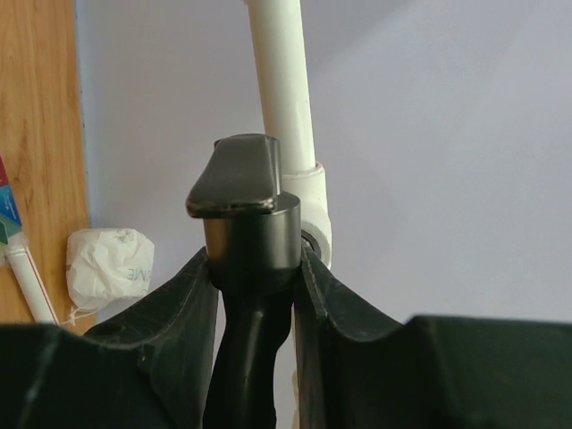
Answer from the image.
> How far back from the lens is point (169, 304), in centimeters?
around 8.9 centimeters
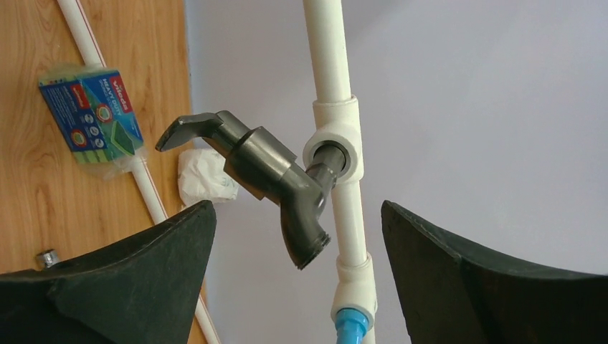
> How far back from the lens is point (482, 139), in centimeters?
around 61.0 centimeters
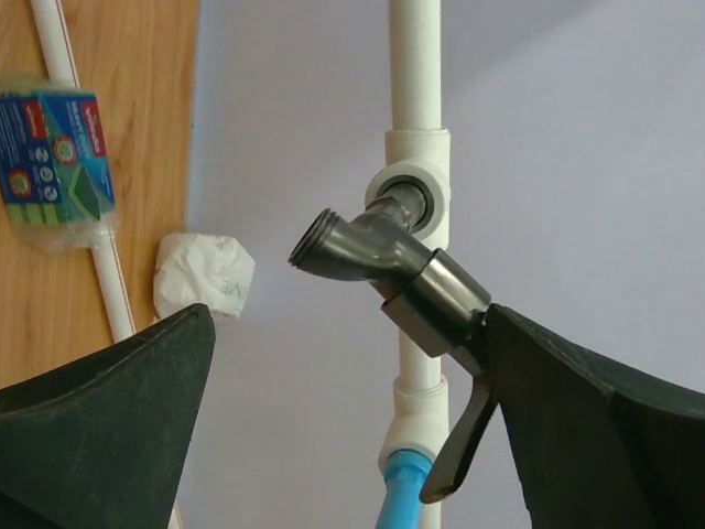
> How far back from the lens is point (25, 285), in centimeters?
around 44.8 centimeters
